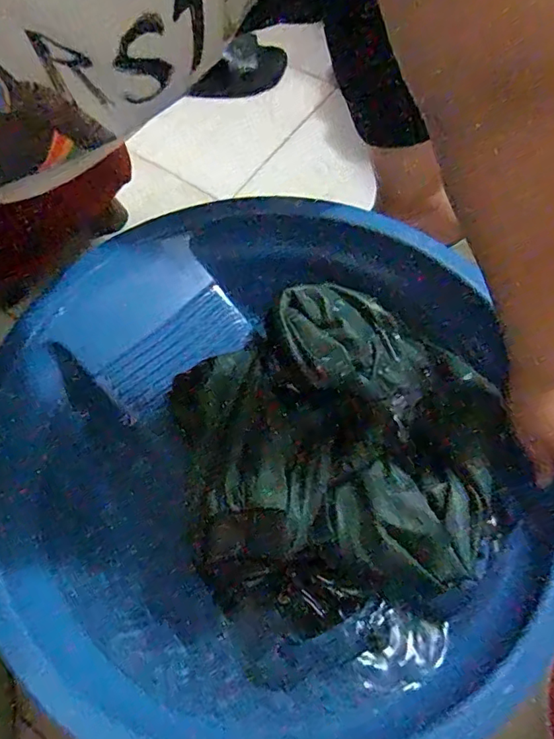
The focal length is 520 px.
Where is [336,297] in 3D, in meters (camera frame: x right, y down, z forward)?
(0.058, -0.070, 0.516)

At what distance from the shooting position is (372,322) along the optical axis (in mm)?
526

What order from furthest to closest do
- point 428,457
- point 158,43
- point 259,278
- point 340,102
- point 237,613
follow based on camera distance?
point 340,102 > point 259,278 > point 428,457 > point 237,613 > point 158,43

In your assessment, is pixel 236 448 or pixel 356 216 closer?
pixel 236 448

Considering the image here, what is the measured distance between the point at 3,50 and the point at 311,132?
727mm

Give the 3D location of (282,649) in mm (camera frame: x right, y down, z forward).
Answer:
(4, 220, 400)

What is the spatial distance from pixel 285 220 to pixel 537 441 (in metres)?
0.32

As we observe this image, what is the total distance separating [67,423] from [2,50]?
31.7 centimetres

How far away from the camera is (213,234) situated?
0.54 meters

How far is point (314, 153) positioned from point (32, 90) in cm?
69.7

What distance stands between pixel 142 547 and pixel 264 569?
0.343 ft

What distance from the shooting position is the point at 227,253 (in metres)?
0.53

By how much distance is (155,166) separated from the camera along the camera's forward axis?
0.78 metres

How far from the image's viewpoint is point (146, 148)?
0.77 metres

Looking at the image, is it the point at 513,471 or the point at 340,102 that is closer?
the point at 513,471

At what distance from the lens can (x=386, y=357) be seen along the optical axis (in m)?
0.51

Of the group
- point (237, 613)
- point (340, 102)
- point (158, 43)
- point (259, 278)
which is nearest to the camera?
point (158, 43)

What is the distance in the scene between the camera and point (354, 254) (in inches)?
21.42

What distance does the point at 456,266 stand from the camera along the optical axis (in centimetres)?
50.8

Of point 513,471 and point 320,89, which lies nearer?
point 513,471

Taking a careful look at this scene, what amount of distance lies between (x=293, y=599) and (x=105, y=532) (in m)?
0.16

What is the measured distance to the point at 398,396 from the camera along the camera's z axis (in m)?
0.49

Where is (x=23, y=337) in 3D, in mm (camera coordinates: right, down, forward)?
(-221, -28, 451)
